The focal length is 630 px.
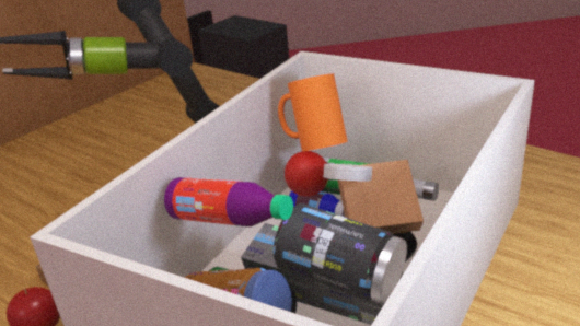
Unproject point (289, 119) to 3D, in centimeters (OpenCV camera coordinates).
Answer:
(0.0, -7.5, 111.2)

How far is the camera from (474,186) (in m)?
0.72

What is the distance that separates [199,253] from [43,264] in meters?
0.28

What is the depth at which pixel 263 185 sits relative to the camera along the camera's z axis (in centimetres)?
107.4

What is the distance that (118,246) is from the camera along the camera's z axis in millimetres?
792

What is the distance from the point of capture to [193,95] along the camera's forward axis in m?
1.19

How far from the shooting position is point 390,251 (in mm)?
722

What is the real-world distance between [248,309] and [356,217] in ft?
1.33

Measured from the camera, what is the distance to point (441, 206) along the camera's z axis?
1056 millimetres

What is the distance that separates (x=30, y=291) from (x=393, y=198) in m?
0.53

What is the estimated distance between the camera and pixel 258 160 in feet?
3.44

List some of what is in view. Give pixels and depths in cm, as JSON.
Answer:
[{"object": "jar", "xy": [339, 253], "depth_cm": 73.3}, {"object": "bottle", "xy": [224, 201], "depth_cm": 78.0}, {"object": "box", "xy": [384, 198], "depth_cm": 95.2}]

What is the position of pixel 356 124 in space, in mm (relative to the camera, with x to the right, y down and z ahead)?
(118, -68, 1126)

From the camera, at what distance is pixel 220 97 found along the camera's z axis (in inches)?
60.71
